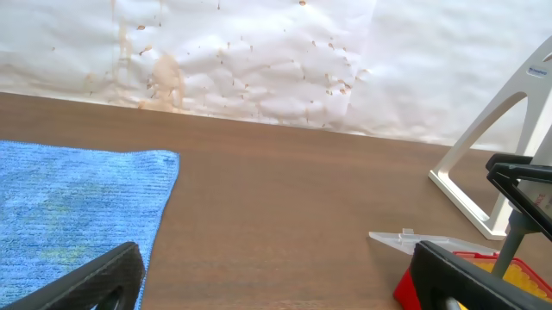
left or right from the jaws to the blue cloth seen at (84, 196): Left.
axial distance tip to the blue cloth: 8 inches.
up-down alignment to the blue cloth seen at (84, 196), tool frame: Down 5 inches.
